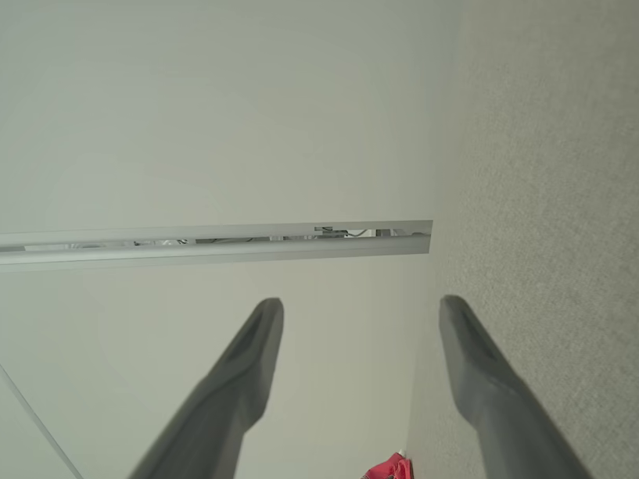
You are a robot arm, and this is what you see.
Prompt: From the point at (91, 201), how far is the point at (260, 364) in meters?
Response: 0.713 meters

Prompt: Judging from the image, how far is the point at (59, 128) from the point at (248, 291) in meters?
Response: 0.410 meters

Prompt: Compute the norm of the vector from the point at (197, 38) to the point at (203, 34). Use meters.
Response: 0.011 meters

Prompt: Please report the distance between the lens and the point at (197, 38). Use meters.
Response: 0.569 meters

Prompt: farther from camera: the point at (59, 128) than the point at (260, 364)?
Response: yes

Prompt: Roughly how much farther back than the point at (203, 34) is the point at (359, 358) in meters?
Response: 0.321 meters

